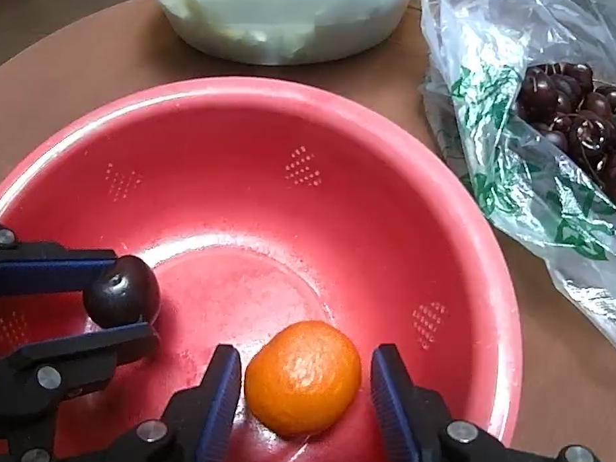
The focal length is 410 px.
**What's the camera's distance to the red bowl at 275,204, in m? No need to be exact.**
0.17 m

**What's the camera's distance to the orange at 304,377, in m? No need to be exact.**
0.12 m

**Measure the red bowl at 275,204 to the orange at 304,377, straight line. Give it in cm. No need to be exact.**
8 cm

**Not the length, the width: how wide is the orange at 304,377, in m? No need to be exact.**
0.04 m

